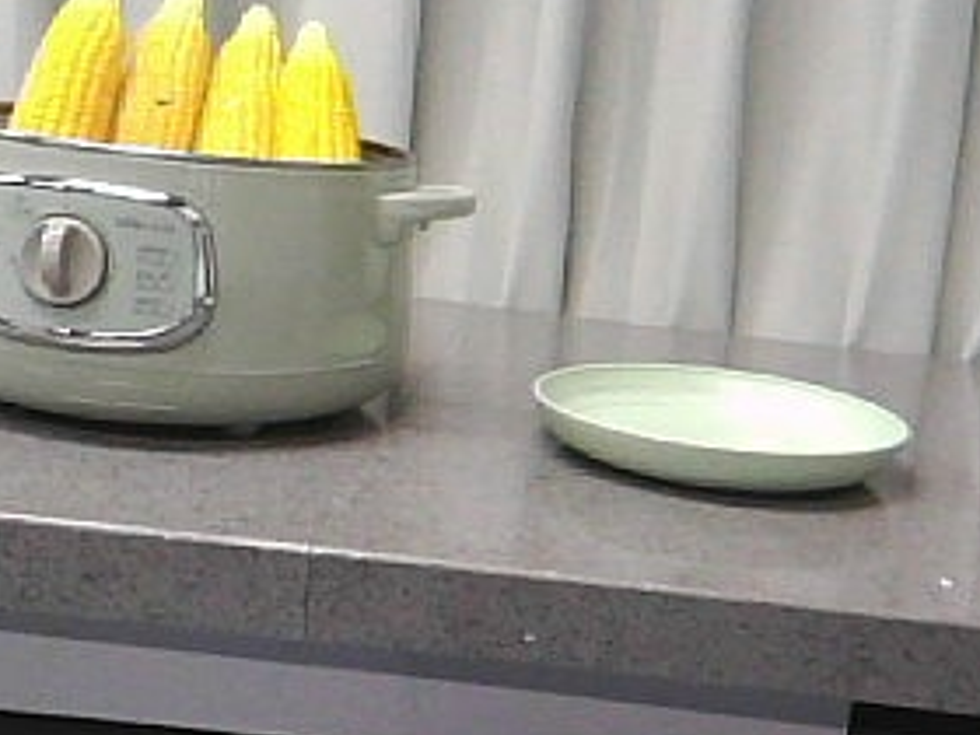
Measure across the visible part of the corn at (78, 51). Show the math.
Actual span ≈ 4.2 cm
Edge pixels: (41, 43), (123, 61)
Span in the image = √((123 − 41)² + (61 − 43)²) = 84 px
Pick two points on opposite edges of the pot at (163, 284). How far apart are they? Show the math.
Actual span ≈ 12.1 cm
Edge pixels: (150, 421), (177, 156)
Span in the image = √((177 − 150)² + (421 − 156)²) = 266 px
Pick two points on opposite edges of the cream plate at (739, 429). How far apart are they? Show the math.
Actual span ≈ 17.7 cm
Edge pixels: (544, 412), (900, 444)
Span in the image = √((900 − 544)² + (444 − 412)²) = 357 px
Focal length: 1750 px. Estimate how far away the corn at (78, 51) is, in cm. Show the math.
Depth = focal length × actual span ÷ span in the image = 1750 × 4.2 ÷ 84 = 87.5 cm
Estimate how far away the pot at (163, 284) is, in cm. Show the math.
Depth = focal length × actual span ÷ span in the image = 1750 × 12.1 ÷ 266 = 79.6 cm
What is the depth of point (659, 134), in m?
1.292
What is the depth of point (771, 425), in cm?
95.1
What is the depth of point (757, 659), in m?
0.703
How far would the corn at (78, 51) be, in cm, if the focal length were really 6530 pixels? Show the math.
Depth = focal length × actual span ÷ span in the image = 6530 × 4.2 ÷ 84 = 326.5 cm
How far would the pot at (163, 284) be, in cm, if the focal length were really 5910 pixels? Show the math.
Depth = focal length × actual span ÷ span in the image = 5910 × 12.1 ÷ 266 = 268.8 cm
